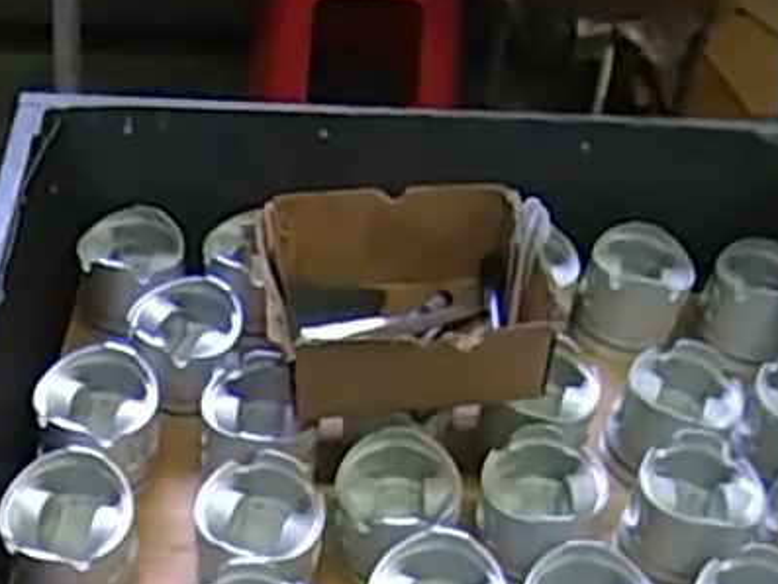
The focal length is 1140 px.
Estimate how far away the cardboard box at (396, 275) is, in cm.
90.6
